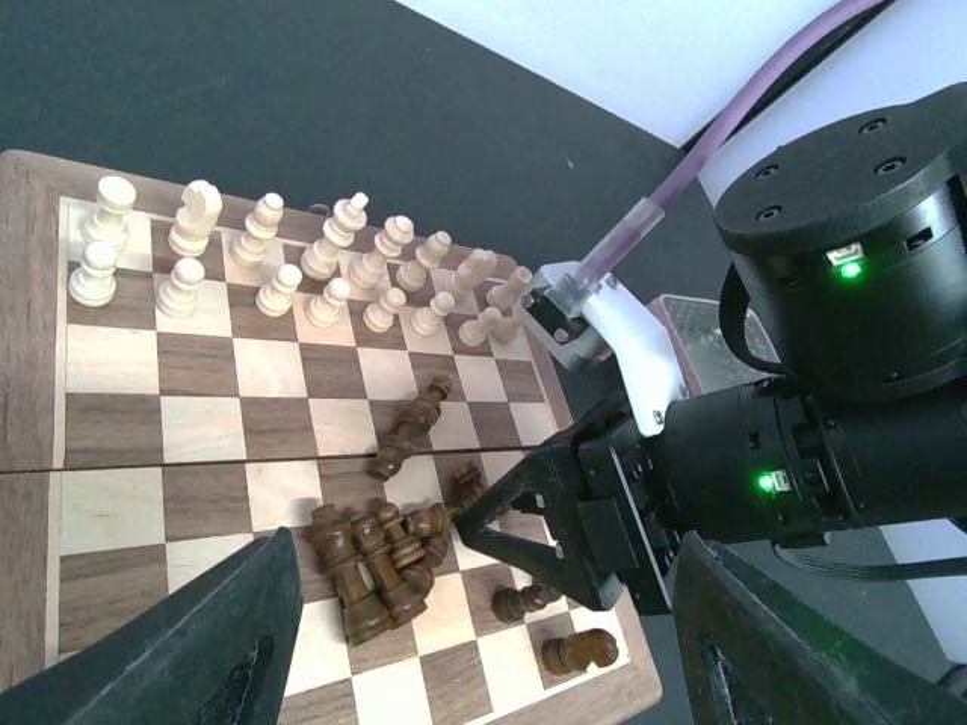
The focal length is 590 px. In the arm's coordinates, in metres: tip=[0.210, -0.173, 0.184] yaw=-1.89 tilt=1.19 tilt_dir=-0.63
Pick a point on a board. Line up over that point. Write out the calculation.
Board: pixel (109, 527)
Going straight down, the gripper lands at: (211, 685)
Gap right in the image ≈ -0.046 m
Gap up in the image ≈ 0.044 m
Image right, in the arm's axes = (cos(yaw), sin(yaw)) = (cos(-1.89), sin(-1.89)) = (-0.314, -0.949)
Image up, in the arm's axes = (-sin(yaw), cos(yaw)) = (0.949, -0.314)
Move = gap right × image right + gap up × image up = -0.046 × (-0.314, -0.949) + 0.044 × (0.949, -0.314) = (0.056, 0.030) m
Target = tip + move = (0.210, -0.173) + (0.056, 0.030) = (0.266, -0.143) m
Distance to move = √(0.056² + 0.030²) = 0.064 m
Lined up already (within 0.02 m)? 0.064 ≥ 0.02, so no
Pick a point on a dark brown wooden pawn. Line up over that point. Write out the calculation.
Dark brown wooden pawn: pixel (565, 656)
Going straight down, the gripper lands at: (211, 685)
Gap right in the image ≈ 0.148 m
Gap up in the image ≈ 0.025 m
Image right, in the arm's axes = (cos(yaw), sin(yaw)) = (cos(-1.89), sin(-1.89)) = (-0.314, -0.949)
Image up, in the arm's axes = (-sin(yaw), cos(yaw)) = (0.949, -0.314)
Move = gap right × image right + gap up × image up = 0.148 × (-0.314, -0.949) + 0.025 × (0.949, -0.314) = (-0.023, -0.148) m
Target = tip + move = (0.210, -0.173) + (-0.023, -0.148) = (0.187, -0.321) m
Distance to move = √((-0.023)² + (-0.148)²) = 0.150 m
Lined up already (within 0.02 m)? 0.150 ≥ 0.02, so no
